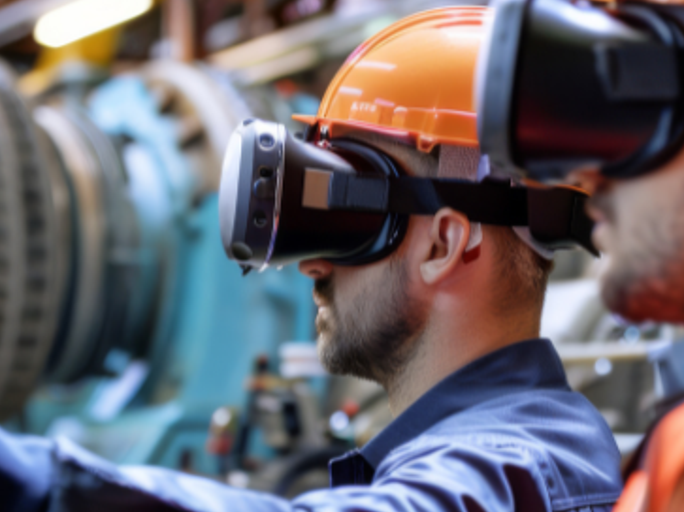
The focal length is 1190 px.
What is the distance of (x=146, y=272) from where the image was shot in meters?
4.04

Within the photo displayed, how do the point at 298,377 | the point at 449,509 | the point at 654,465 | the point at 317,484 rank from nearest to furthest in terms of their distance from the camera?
the point at 654,465 → the point at 449,509 → the point at 317,484 → the point at 298,377

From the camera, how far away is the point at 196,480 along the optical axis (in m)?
0.85

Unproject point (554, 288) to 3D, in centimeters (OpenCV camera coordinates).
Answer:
(63, 10, 356)

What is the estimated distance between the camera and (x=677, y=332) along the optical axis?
2399 millimetres

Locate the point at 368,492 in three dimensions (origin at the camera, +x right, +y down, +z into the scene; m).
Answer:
(0.02, 0.19, 0.98)

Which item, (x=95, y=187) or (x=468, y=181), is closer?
(x=468, y=181)

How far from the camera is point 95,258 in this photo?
3945 mm

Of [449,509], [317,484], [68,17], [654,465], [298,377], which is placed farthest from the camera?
[68,17]

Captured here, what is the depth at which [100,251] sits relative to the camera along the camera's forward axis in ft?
13.1

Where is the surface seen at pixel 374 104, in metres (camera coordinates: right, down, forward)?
(0.04, -0.18, 1.41)

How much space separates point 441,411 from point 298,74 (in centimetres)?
514

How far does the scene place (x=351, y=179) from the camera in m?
1.32

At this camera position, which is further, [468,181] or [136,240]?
[136,240]

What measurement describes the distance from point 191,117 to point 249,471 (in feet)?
4.60

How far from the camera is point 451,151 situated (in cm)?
138

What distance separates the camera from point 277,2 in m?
7.14

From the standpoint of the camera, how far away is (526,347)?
1.35 m

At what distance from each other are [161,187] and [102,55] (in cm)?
244

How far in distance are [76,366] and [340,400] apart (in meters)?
0.93

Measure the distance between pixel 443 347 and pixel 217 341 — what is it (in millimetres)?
2631

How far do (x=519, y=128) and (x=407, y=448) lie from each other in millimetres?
411

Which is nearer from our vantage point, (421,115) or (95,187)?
(421,115)
